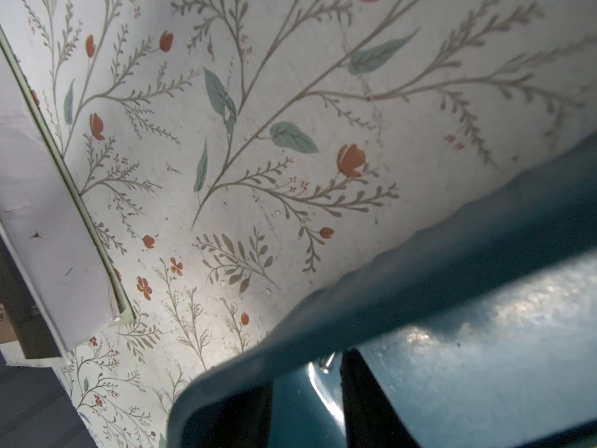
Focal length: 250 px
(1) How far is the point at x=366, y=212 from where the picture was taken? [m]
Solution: Looks like 0.10 m.
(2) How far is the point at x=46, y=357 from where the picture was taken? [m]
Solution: Looks like 0.20 m.
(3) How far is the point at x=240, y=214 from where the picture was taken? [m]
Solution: Looks like 0.14 m.
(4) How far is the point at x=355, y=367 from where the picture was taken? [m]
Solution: Looks like 0.08 m.
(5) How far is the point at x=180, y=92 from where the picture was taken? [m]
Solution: Looks like 0.14 m.
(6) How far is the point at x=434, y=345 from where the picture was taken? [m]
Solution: Looks like 0.10 m.
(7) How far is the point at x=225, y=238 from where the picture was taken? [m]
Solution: Looks like 0.15 m.
